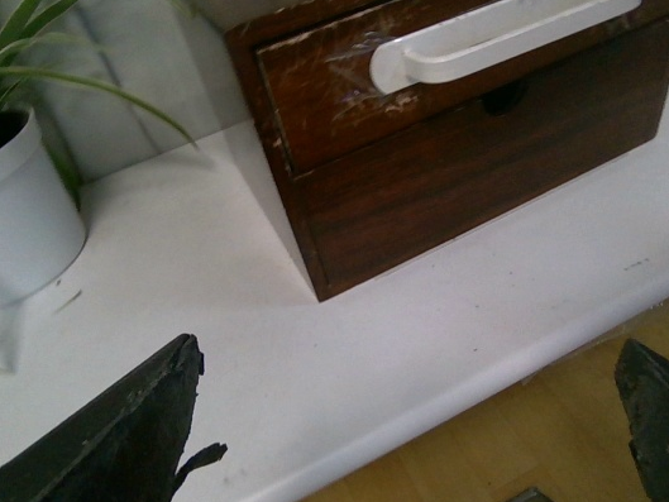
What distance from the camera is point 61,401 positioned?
378mm

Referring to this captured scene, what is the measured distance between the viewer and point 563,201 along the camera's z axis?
0.414 m

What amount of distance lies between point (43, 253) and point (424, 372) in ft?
1.225

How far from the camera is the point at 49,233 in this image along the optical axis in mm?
482

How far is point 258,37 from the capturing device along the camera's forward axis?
0.263m

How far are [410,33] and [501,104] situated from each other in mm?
96

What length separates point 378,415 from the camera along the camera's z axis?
31.0 centimetres

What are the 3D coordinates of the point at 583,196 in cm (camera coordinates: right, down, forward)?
(20.9, -4.6, 41.4)

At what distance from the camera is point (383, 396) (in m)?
0.319

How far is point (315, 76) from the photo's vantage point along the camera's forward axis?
284mm

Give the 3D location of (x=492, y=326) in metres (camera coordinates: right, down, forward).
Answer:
(0.108, 0.052, 0.339)

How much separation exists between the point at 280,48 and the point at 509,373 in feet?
0.779

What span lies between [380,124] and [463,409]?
18.7cm

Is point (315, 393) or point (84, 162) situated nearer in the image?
point (315, 393)

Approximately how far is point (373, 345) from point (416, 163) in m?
0.129

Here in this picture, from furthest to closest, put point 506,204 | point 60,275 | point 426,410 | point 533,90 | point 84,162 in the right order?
point 84,162 → point 60,275 → point 506,204 → point 533,90 → point 426,410

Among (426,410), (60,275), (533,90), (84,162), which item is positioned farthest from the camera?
(84,162)

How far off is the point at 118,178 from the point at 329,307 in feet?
1.224

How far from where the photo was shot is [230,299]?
0.419m

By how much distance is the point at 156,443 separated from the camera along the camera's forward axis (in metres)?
0.083

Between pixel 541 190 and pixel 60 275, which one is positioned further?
pixel 60 275

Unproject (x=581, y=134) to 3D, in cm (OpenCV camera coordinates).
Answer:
(19.8, -9.3, 39.7)

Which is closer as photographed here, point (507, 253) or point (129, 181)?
point (507, 253)
